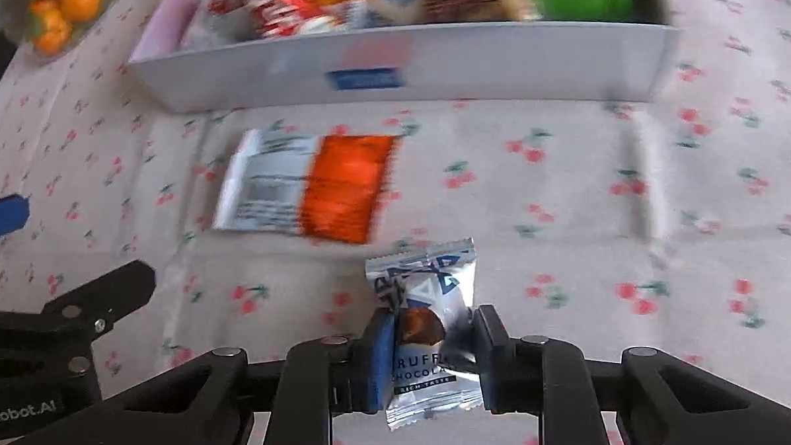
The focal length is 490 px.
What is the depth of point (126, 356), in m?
0.190
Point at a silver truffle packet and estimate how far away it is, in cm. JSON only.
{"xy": [428, 284], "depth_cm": 13.7}
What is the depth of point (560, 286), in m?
0.168
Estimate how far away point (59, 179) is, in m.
0.255
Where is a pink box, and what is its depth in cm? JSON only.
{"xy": [567, 60], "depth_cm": 17.9}
